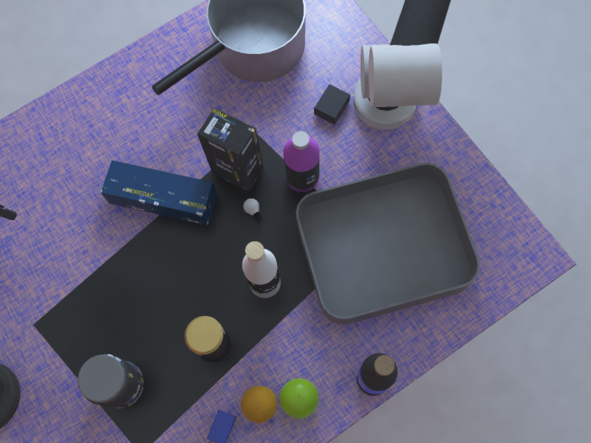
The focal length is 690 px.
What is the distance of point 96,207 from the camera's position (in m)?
1.382

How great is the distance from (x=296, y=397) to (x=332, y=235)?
32.6cm

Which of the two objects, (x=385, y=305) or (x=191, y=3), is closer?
(x=385, y=305)

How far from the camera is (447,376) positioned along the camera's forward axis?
72.80 inches

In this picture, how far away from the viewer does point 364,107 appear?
4.572 ft

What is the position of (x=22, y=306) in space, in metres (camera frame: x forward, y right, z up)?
(1.323, -0.527, -0.163)

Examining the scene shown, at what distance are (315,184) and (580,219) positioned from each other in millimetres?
992

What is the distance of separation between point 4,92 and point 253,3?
3.459ft

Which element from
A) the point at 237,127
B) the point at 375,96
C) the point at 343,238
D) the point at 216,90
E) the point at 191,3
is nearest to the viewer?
the point at 375,96

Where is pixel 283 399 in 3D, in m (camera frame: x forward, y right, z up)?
(1.202, -0.021, -0.313)

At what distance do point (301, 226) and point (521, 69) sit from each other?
1.145 metres

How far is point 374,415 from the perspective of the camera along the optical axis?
1.823m

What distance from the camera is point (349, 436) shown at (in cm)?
180.9

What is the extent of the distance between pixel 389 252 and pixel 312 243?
150 mm

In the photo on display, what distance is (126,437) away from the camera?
1.241 metres

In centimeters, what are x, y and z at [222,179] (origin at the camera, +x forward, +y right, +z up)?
(139.1, -14.8, 8.6)

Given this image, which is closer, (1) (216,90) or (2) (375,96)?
(2) (375,96)

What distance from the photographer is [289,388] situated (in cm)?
120.3

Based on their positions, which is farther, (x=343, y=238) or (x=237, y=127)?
(x=343, y=238)

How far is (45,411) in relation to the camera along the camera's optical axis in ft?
4.135

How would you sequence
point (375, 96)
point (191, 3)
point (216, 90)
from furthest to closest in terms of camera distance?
point (191, 3) > point (216, 90) > point (375, 96)

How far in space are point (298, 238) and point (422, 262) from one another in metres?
0.244

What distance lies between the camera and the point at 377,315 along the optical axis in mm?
1288
